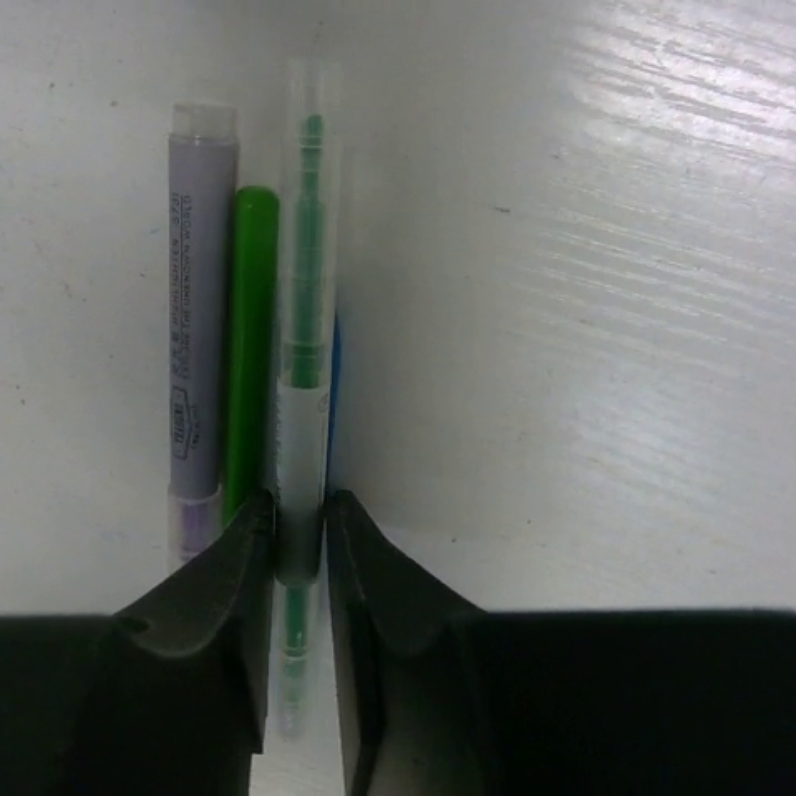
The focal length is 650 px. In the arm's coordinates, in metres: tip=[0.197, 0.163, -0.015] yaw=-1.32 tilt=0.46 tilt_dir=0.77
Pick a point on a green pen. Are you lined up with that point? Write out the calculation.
Green pen: at (252, 310)
Where the gripper would land: (301, 504)
Offset right in the image ≈ -0.007 m
Offset up in the image ≈ 0.047 m
Image right, in the arm's axes = (cos(yaw), sin(yaw)) = (cos(-1.32), sin(-1.32)) = (0.248, -0.969)
Image up, in the arm's axes = (-sin(yaw), cos(yaw)) = (0.969, 0.248)
Move = offset right × image right + offset up × image up = -0.007 × (0.248, -0.969) + 0.047 × (0.969, 0.248) = (0.044, 0.018) m
Target = tip + move = (0.197, 0.163) + (0.044, 0.018) = (0.241, 0.181) m
Distance to move = √(0.044² + 0.018²) = 0.048 m
Lined up (within 0.02 m)? 0.048 ≥ 0.02, so no
